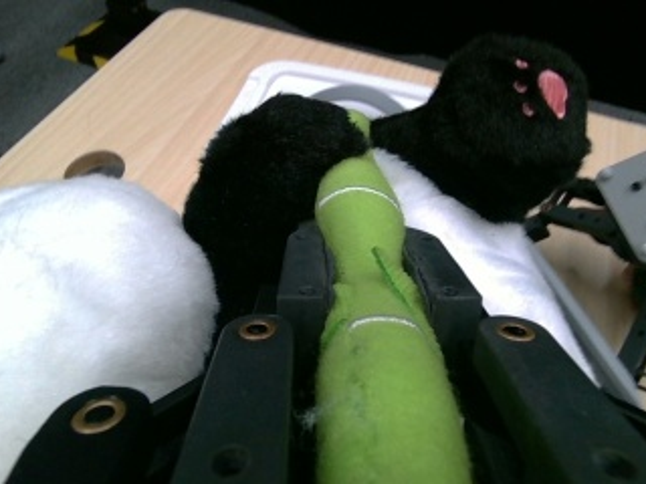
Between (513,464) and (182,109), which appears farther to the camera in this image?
(182,109)

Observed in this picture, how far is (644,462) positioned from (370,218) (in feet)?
0.222

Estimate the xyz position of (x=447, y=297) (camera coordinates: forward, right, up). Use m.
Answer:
(0.079, 0.023, -0.010)

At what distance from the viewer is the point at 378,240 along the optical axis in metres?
0.097

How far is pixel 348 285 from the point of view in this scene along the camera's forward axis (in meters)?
0.087

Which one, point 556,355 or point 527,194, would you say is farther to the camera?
point 527,194

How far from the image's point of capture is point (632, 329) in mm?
237

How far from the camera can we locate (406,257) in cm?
9.8

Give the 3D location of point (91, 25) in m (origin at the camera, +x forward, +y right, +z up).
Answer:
(1.572, -0.834, 0.784)

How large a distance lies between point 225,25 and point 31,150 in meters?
0.244

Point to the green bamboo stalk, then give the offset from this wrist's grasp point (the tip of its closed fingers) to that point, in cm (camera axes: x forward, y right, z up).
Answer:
[370,323], offset (-3.9, -0.2, -0.6)

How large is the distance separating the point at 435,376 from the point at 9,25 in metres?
2.054

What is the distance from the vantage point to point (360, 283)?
86 mm

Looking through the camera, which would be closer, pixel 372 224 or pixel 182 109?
pixel 372 224

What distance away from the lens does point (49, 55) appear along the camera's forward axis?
58.26 inches

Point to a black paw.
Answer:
[501,122]

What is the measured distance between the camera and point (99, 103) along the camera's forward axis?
41.5 centimetres

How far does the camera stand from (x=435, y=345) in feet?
0.247

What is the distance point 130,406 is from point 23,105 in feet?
5.311
